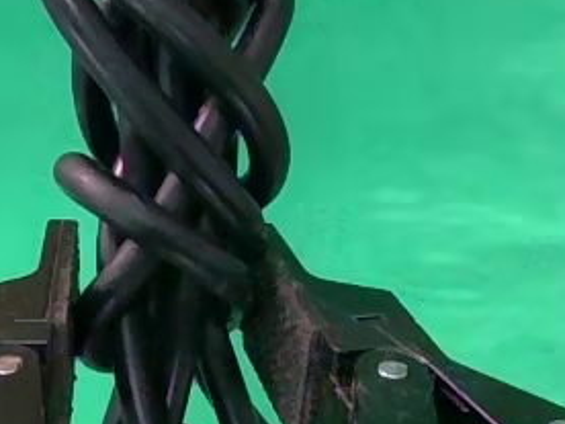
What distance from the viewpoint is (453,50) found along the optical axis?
0.376m

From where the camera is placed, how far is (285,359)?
146 mm

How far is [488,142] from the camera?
38.0cm

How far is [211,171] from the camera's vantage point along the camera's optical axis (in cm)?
14.4

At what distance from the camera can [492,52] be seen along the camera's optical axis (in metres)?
0.374

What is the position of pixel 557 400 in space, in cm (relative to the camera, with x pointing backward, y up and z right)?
(-39.4, -7.9, 11.2)

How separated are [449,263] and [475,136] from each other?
5.4 centimetres

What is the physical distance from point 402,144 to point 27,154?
0.547 ft

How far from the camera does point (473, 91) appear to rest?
377 millimetres

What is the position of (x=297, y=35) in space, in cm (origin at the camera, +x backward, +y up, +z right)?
(-38.3, 7.3, 0.4)

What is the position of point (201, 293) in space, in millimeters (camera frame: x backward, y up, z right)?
(-157, -14, -15)

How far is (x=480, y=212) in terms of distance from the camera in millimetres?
386

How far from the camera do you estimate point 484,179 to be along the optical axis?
38.3 cm

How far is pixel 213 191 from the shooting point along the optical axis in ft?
0.479
